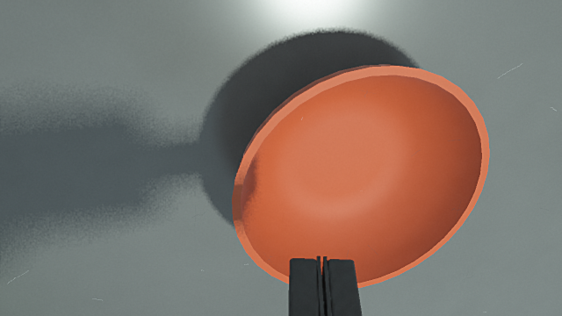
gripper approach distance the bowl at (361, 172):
6.9 cm.
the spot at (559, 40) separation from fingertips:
14.3 cm.
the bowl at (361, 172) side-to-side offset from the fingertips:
2.2 cm right.
